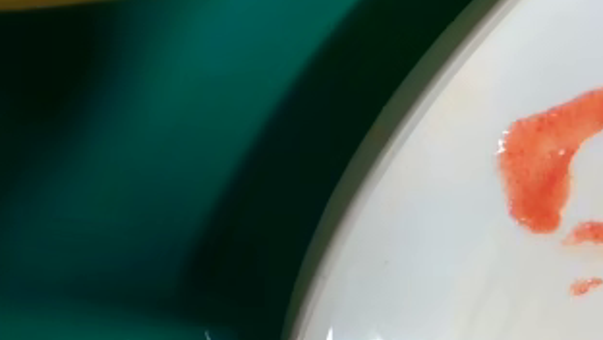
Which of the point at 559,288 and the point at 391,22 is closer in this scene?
the point at 391,22

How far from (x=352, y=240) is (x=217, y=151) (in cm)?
2.4

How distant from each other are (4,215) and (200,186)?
0.027 metres

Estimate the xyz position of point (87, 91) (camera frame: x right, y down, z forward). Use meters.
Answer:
(-0.027, -0.010, 0.079)

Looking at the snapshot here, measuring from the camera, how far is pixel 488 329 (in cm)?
10.9

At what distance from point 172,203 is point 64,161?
0.016 meters

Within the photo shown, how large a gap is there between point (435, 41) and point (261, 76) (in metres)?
0.026

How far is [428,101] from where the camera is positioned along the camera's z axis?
0.294 feet

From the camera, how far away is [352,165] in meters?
0.094

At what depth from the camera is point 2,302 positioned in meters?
0.088

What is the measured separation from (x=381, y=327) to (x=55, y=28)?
0.215ft

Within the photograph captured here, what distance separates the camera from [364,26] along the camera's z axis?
87 millimetres

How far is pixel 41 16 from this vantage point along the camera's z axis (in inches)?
2.88

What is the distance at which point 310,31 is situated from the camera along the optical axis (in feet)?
0.278

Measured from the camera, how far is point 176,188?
89mm

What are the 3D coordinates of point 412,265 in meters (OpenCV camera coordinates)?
(0.017, 0.015, 0.099)

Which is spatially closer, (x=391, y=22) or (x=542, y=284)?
(x=391, y=22)

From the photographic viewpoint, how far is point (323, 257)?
9.4 cm

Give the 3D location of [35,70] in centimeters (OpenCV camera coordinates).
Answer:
(-3.3, -1.2, 7.6)
